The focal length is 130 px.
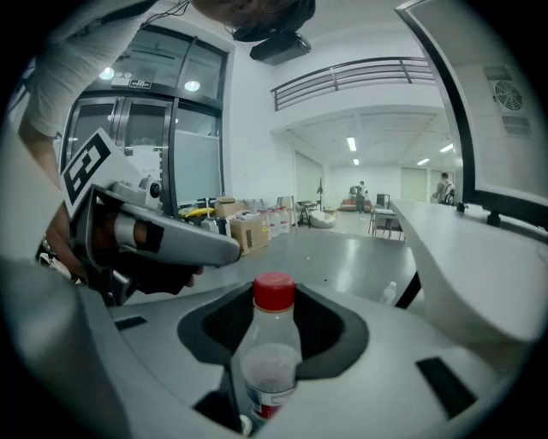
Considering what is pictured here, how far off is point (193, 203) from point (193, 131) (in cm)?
131.0

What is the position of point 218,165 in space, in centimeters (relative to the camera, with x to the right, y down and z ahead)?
(-109.5, -105.9, 225.0)

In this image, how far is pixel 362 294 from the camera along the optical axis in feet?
2.790

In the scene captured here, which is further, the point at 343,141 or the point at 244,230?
the point at 343,141

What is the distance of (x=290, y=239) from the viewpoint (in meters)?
2.262

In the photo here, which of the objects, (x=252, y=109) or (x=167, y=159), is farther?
(x=252, y=109)

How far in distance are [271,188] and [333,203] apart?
16.063 feet

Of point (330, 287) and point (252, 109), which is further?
point (252, 109)

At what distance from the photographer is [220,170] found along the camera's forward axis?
89.74 inches

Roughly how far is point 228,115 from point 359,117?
2642 mm

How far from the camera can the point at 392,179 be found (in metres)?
4.761

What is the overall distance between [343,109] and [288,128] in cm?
130.3

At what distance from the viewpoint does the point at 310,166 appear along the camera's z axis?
5081 mm

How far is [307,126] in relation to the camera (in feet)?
9.685

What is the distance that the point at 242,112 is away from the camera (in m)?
2.095

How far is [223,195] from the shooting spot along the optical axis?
7.778 feet

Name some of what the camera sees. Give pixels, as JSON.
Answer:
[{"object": "red-capped bottle", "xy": [271, 360]}]

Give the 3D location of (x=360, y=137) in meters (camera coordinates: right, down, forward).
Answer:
(2.572, -2.521, 3.077)
